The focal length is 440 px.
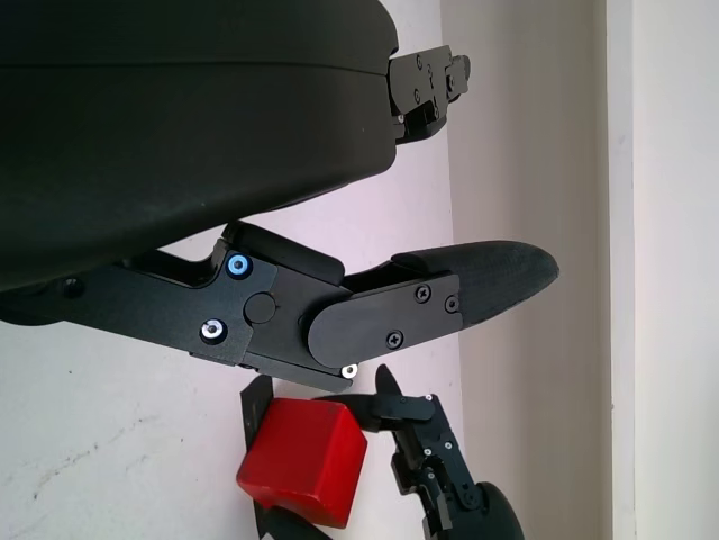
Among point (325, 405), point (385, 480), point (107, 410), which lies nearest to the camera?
point (107, 410)

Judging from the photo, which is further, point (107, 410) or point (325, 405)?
point (325, 405)

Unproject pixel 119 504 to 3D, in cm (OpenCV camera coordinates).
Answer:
(-6.5, 6.4, 11.9)

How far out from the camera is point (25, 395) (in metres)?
0.100

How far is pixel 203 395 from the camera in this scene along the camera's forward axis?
0.477ft

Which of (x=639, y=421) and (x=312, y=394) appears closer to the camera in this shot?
(x=312, y=394)

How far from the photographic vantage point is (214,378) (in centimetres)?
14.9

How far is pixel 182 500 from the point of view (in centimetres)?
13.7

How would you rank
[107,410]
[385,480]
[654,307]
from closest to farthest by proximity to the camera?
[107,410] < [385,480] < [654,307]

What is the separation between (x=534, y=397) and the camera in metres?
0.372

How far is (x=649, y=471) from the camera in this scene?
35.0cm

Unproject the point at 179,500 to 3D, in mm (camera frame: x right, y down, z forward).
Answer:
(-56, 72, 136)

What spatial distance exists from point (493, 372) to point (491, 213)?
0.138 m

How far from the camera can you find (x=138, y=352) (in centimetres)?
12.5

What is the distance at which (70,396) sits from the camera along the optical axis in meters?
0.109

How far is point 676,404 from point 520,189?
0.201m

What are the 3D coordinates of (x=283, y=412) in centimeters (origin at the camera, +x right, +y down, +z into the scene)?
(-2.9, 5.5, 16.9)

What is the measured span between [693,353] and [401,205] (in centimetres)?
24.3

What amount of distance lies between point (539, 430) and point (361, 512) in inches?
8.29

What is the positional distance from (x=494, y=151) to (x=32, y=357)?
32.0cm

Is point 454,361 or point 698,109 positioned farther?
point 454,361

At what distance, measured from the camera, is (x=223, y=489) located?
15.1 centimetres

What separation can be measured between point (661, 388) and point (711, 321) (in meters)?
0.061
